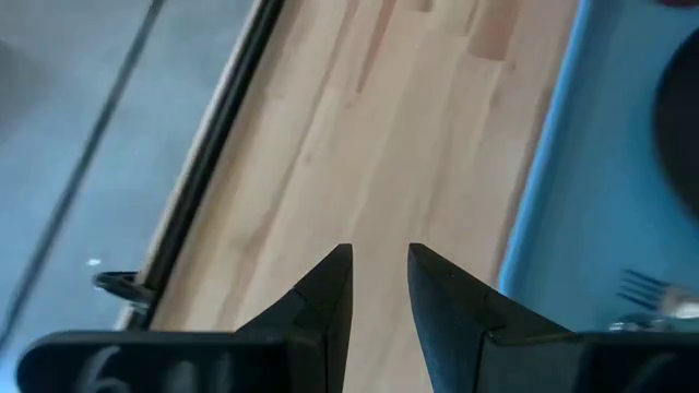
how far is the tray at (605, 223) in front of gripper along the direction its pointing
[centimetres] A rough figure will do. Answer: The tray at (605, 223): 19 cm.
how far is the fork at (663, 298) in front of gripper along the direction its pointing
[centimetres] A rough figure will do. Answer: The fork at (663, 298): 15 cm.
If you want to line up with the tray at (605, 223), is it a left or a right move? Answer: Right, no doubt.
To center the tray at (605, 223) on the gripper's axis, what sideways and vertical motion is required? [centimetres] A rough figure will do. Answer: The gripper should go 22 cm right and 7 cm down.
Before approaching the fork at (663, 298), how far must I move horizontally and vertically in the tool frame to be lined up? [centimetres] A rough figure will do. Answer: The in-plane displacement from the gripper axis to the fork at (663, 298) amounts to 25 cm right and 12 cm down.
